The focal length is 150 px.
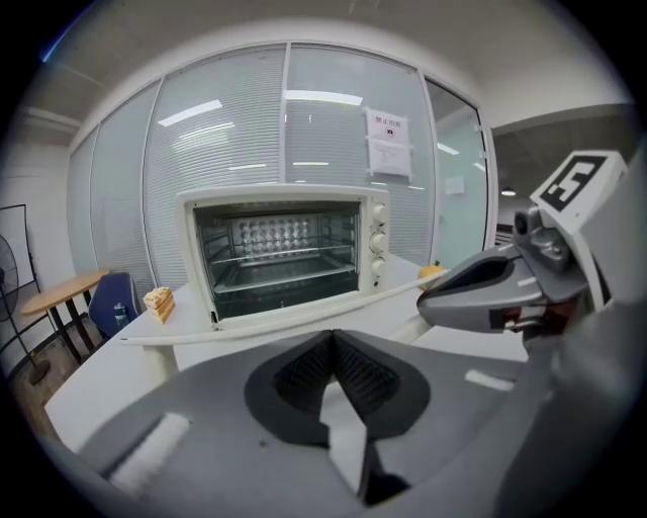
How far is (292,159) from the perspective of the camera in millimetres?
770

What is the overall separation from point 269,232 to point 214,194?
27.1cm

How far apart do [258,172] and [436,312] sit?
959 mm

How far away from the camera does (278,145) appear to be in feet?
2.41

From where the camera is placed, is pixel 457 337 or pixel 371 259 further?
pixel 371 259

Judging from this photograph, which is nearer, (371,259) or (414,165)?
(371,259)

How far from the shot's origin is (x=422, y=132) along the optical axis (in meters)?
0.81

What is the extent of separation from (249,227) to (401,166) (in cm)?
98.9

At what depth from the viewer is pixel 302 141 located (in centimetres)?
75.0

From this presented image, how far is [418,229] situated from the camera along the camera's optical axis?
39.12 inches

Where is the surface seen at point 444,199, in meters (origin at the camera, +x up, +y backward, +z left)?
(0.622, -1.351, -1.311)

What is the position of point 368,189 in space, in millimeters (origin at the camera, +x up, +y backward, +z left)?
(139, -293, -91)

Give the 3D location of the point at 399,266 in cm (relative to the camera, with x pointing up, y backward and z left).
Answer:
(-4.3, -61.7, -32.7)

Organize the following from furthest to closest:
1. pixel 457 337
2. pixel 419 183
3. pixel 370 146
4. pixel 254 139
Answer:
pixel 419 183, pixel 370 146, pixel 254 139, pixel 457 337

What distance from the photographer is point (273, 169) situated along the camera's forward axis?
0.77m

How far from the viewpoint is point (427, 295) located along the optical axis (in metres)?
0.12

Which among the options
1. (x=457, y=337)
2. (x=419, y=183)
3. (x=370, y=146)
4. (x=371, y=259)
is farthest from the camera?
(x=419, y=183)

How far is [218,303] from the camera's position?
256 mm

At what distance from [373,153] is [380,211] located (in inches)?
30.50

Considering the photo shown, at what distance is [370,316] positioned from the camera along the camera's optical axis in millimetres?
309

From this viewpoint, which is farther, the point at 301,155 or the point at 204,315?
the point at 301,155

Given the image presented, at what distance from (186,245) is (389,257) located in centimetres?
78.6

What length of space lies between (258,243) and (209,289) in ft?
0.81
